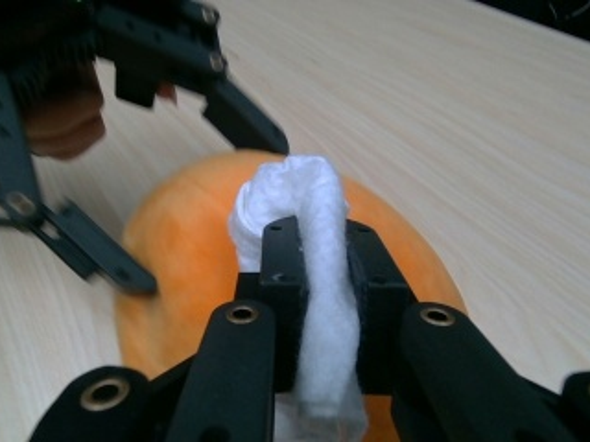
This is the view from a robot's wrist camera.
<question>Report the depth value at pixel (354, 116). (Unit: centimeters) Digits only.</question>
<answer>34.1</answer>
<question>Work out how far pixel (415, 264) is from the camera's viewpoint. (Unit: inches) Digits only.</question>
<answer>4.9</answer>
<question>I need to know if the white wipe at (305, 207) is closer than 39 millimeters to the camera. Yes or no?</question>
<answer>no</answer>
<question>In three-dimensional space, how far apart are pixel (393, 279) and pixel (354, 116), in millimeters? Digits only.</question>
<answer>285</answer>
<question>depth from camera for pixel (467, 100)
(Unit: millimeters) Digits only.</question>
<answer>360</answer>
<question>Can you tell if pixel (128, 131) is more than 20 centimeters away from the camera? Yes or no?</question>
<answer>yes</answer>
